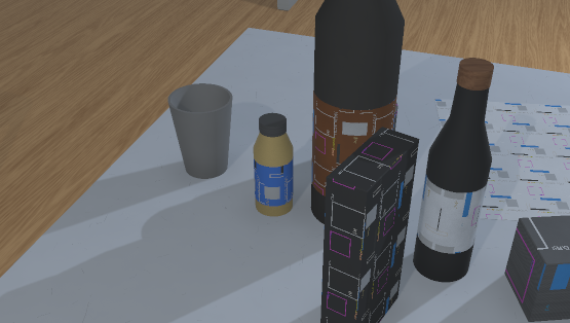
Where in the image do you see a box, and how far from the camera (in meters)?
(365, 238), 0.506 meters

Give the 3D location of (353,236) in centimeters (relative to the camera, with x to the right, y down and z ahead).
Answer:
(5.4, 5.8, 50.8)

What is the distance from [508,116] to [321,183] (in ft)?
1.27

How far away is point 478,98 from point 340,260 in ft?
0.61

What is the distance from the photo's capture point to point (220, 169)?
32.35 inches

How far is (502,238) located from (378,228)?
26.1 centimetres

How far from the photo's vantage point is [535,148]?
87.9 cm

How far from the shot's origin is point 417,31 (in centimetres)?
279.0

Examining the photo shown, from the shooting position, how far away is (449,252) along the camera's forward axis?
2.099ft

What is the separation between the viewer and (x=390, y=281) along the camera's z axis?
604 mm

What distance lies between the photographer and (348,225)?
0.51 meters

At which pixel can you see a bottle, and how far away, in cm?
(456, 179), 59.2 cm

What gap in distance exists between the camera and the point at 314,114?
0.69 metres

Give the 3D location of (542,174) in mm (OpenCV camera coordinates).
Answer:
(336, 16, 827)

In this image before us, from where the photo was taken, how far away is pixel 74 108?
7.261ft
